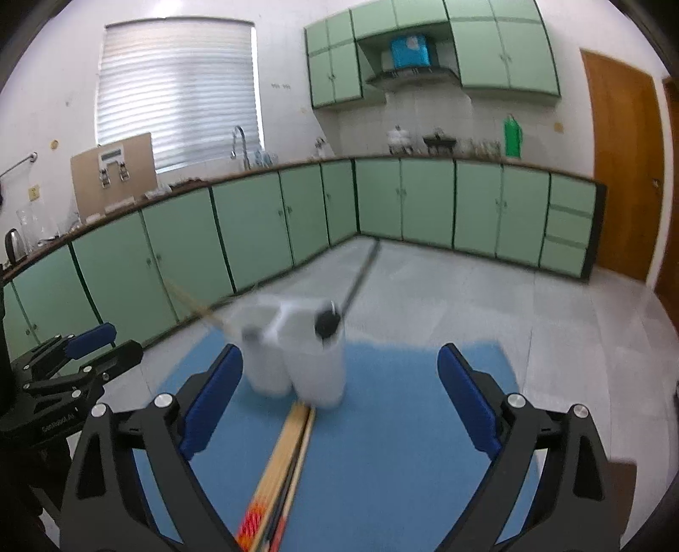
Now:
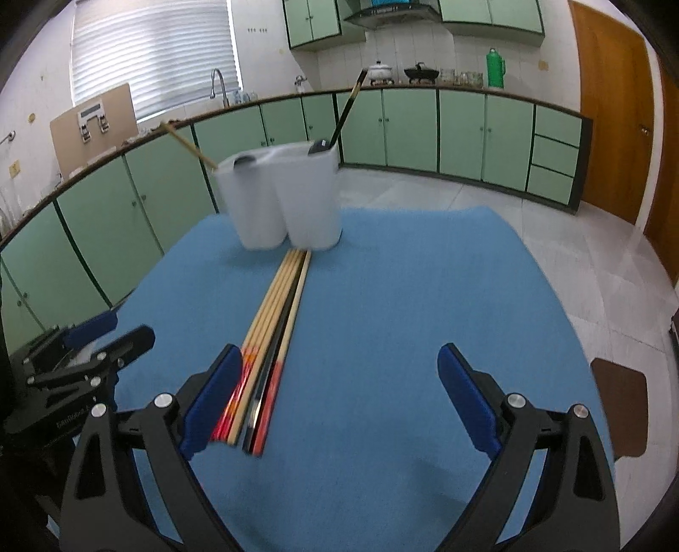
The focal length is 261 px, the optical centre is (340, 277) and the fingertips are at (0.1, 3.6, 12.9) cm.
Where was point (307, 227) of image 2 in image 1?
[311, 383]
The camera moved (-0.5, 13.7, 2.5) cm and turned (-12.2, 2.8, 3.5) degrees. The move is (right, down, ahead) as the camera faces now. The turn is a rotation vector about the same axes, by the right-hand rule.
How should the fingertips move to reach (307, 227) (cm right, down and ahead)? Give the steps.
In image 1: (311, 383)
Lens distortion: too large to triangulate
Depth ≈ 30.3 cm
Right of the camera ≈ -4.0 cm
Down from the camera ≈ -6.0 cm
From the fingertips = (right, down, depth) - fingertips = (-4.0, -6.0, 30.3) - (0.1, 3.6, 12.9) = (-4.1, -9.6, 17.4) cm
Between the fingers? no
